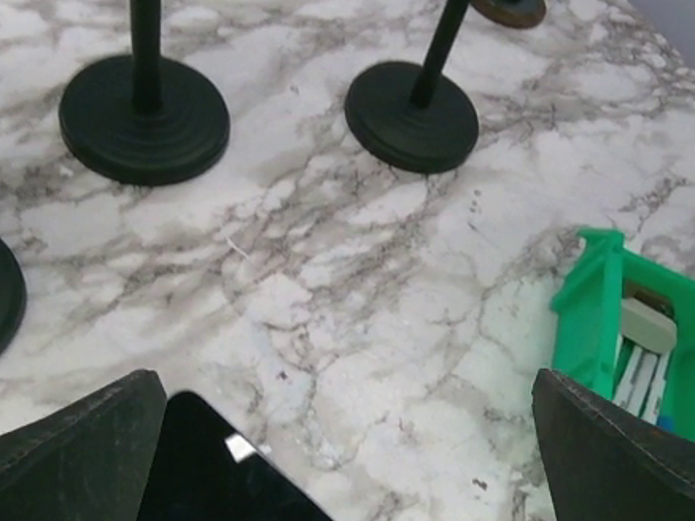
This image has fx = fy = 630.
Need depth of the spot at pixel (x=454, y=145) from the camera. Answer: 49.9 cm
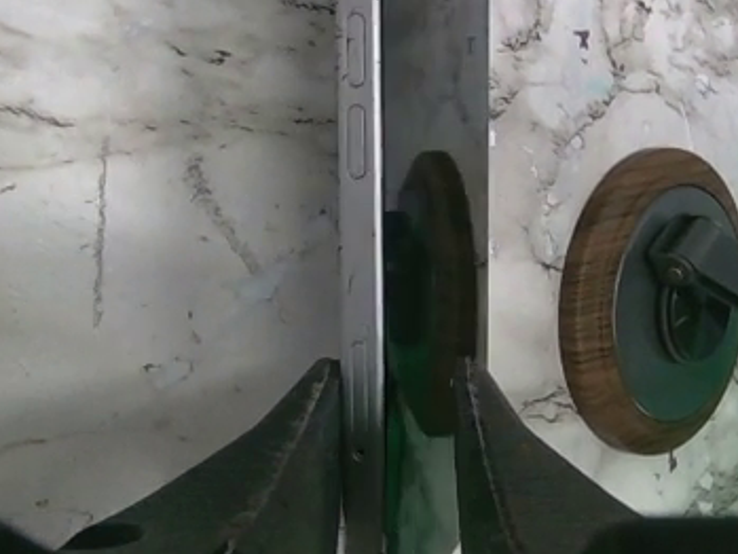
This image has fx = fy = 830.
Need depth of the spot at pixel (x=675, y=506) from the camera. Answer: 26.8 cm
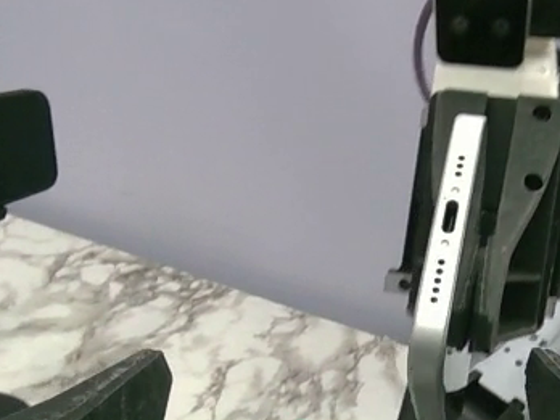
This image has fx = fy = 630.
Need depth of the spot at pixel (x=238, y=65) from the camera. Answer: 82.3 cm
